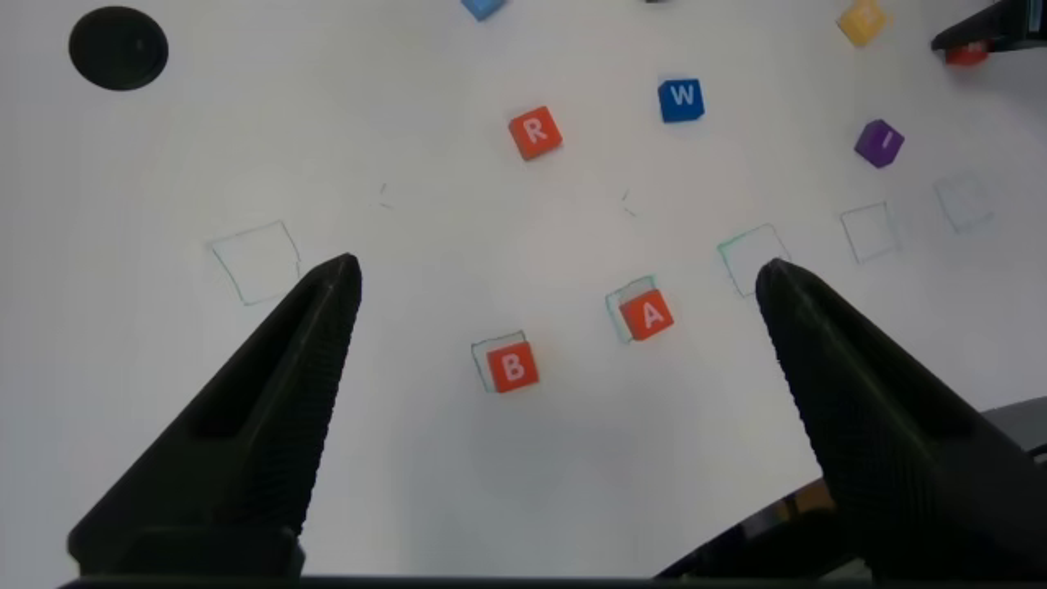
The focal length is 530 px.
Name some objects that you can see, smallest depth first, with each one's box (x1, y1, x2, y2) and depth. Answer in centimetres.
blue letter block: [659, 79, 705, 123]; 41.7 cm
purple letter block: [856, 119, 905, 169]; 45.4 cm

